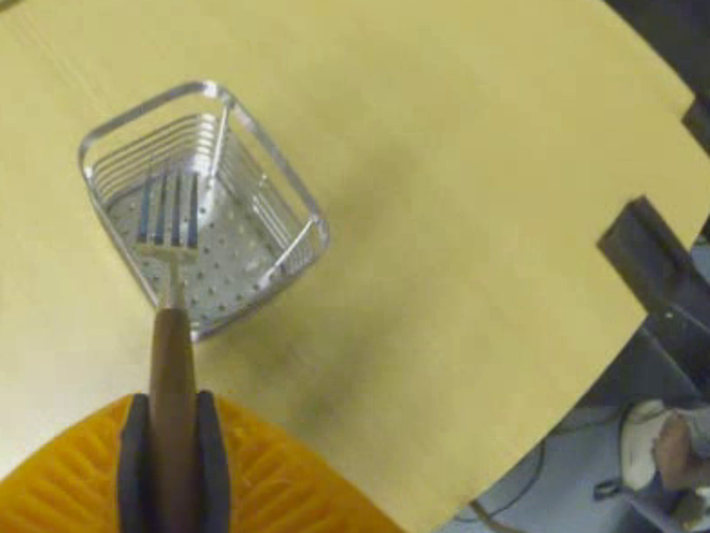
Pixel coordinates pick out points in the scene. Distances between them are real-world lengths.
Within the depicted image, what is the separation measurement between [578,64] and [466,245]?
238mm

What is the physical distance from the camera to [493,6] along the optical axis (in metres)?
0.465

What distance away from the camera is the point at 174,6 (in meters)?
0.376

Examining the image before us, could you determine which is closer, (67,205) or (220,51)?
(67,205)

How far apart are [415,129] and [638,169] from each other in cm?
21.1

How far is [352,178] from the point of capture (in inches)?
14.71

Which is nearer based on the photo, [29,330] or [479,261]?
[29,330]

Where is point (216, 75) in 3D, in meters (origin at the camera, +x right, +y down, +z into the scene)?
(-0.089, -0.146, 0.368)

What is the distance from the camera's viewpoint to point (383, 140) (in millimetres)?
389

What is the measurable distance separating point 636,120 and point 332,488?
1.589 ft

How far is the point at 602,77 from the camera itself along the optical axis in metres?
0.477

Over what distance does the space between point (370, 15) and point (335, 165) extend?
0.157m

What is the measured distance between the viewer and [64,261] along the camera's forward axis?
0.305m

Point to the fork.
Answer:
(171, 292)

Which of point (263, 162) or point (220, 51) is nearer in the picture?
point (263, 162)

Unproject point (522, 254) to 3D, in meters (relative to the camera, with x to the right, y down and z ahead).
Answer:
(0.116, -0.005, 0.397)

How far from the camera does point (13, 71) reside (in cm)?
32.4

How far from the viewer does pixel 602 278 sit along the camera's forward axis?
0.415 metres

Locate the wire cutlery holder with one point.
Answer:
(216, 207)
